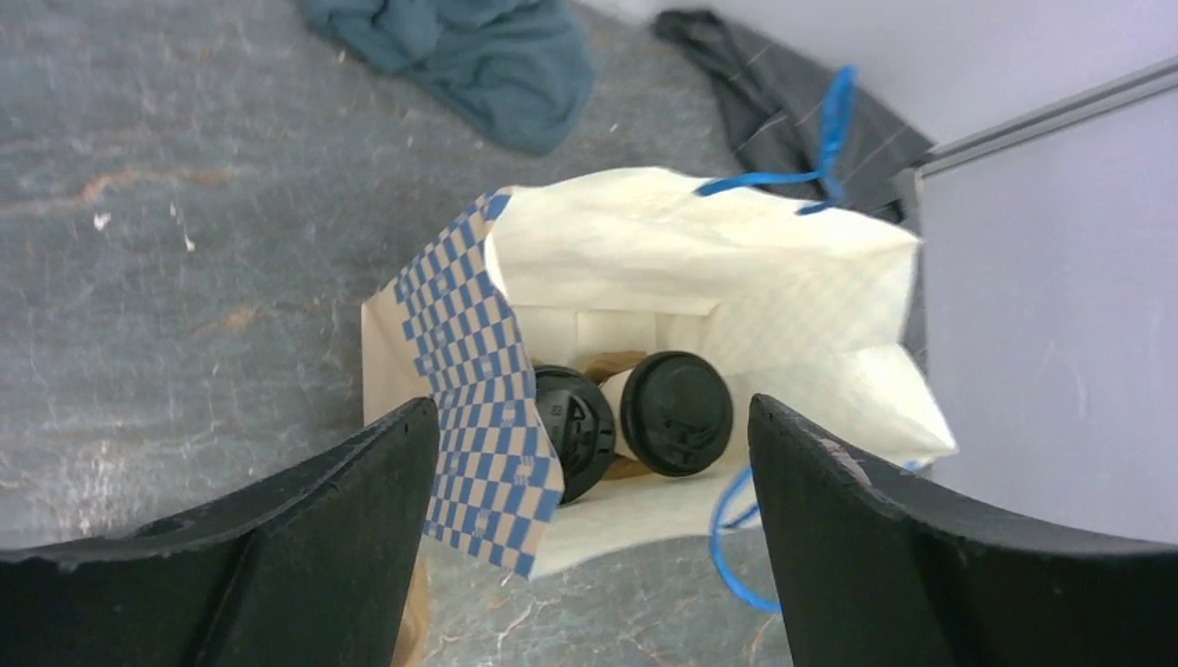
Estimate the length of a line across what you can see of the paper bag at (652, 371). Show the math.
Physical size ≈ 16.3 cm
Opposite edges: (603, 172), (693, 532)
Size in the image = √((693 - 603)² + (532 - 172)²) = 371 px
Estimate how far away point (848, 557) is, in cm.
9.0
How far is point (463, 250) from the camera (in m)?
0.264
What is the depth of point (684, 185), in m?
0.280
